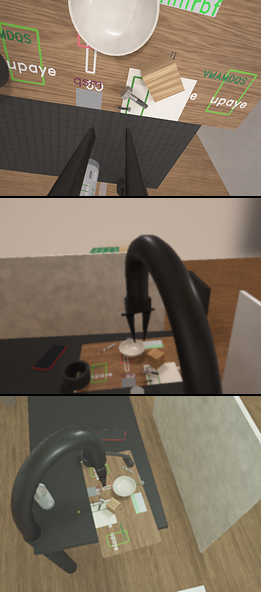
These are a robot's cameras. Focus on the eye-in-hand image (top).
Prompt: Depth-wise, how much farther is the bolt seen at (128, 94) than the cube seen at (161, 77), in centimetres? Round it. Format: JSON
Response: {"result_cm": 4}

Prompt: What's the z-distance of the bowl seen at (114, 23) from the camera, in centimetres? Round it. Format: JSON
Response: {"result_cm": 21}

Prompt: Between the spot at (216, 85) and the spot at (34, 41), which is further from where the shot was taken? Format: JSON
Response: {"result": "spot at (216, 85)"}

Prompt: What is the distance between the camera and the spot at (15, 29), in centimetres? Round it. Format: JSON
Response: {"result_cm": 21}

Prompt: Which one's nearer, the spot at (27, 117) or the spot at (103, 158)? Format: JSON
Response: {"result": "spot at (27, 117)"}

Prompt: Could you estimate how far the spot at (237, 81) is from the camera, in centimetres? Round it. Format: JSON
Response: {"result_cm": 26}

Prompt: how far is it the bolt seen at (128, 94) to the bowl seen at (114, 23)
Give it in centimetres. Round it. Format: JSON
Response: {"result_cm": 11}

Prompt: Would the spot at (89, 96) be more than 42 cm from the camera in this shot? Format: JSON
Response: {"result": false}

